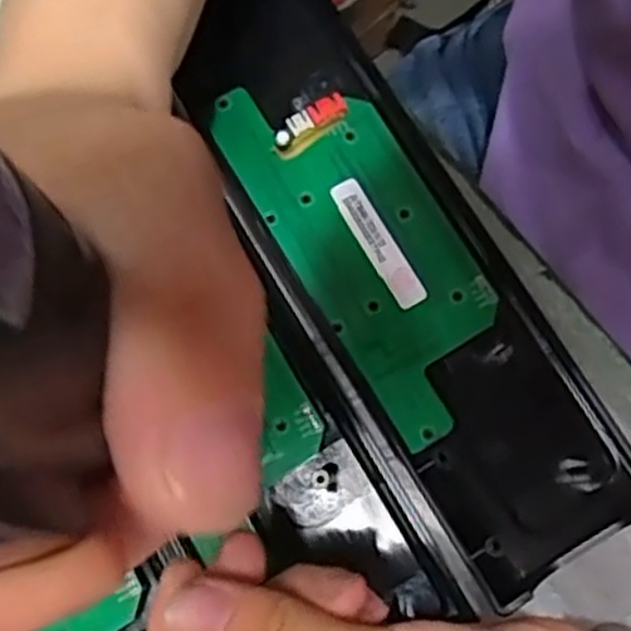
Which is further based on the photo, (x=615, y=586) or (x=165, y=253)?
(x=615, y=586)

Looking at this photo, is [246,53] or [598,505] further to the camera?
[246,53]

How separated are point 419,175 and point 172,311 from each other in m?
0.201

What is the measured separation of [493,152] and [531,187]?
32 millimetres

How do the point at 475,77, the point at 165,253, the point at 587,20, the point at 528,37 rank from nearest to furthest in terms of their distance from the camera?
the point at 165,253, the point at 587,20, the point at 528,37, the point at 475,77

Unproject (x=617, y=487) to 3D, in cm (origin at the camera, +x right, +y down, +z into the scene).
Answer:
(9.9, 5.6, 26.7)

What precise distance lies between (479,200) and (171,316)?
218mm

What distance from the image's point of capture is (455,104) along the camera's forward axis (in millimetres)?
473

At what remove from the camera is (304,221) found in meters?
0.284

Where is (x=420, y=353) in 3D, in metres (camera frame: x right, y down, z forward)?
(0.035, 0.013, 0.273)

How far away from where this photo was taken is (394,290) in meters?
0.279

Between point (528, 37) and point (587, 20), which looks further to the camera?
point (528, 37)

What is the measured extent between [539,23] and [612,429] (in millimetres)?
244

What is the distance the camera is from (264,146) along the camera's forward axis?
0.290 meters

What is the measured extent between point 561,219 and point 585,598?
20.6 centimetres

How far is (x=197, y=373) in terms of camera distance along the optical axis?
0.097 meters

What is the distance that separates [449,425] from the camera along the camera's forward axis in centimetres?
26.9

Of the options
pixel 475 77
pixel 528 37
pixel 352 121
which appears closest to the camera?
pixel 352 121

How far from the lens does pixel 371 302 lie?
10.90 inches

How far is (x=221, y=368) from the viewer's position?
9.8 cm

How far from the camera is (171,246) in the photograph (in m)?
0.102

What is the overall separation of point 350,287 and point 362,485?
6.7 cm

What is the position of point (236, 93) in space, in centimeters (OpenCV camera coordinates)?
(-2.7, -7.8, 29.4)
